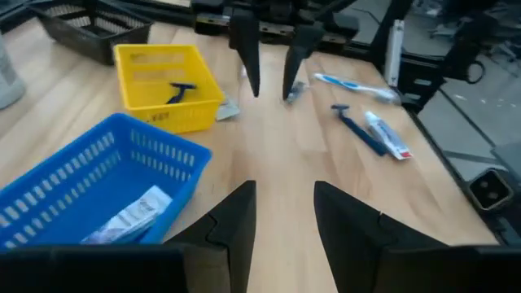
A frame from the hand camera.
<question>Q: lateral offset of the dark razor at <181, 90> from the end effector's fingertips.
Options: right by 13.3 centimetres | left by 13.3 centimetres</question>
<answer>left by 13.3 centimetres</answer>
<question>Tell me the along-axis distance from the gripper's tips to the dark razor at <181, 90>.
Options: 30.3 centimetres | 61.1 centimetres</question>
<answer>30.3 centimetres</answer>
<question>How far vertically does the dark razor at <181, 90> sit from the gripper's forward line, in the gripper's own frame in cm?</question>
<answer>Up by 0.3 centimetres.</answer>
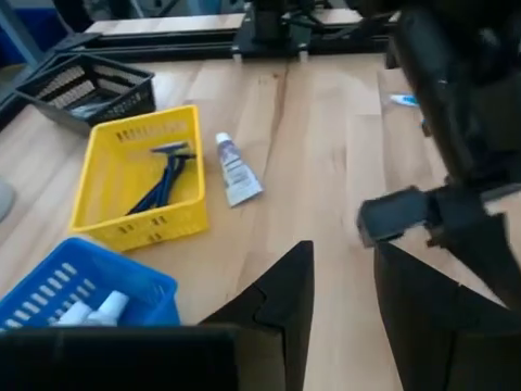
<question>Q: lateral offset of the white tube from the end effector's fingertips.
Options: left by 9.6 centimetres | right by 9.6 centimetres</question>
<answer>left by 9.6 centimetres</answer>
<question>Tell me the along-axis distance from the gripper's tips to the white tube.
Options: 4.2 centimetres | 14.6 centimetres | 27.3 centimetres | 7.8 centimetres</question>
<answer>27.3 centimetres</answer>
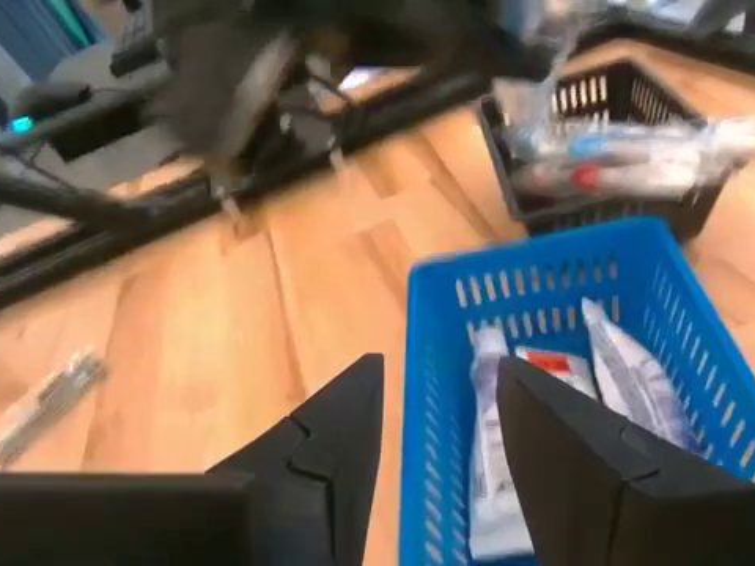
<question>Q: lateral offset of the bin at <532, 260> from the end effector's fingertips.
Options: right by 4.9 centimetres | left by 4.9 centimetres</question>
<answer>right by 4.9 centimetres</answer>
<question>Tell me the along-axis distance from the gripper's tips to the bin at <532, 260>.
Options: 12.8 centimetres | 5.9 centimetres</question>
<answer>12.8 centimetres</answer>
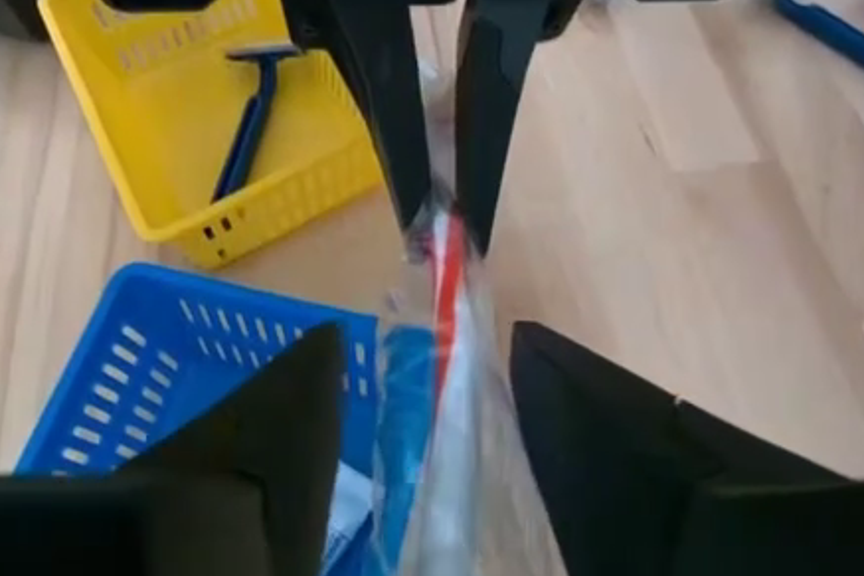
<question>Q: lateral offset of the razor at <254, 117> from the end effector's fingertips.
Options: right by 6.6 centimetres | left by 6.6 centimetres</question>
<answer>left by 6.6 centimetres</answer>
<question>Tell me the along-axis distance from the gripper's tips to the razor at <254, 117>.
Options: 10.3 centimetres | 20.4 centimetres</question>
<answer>20.4 centimetres</answer>
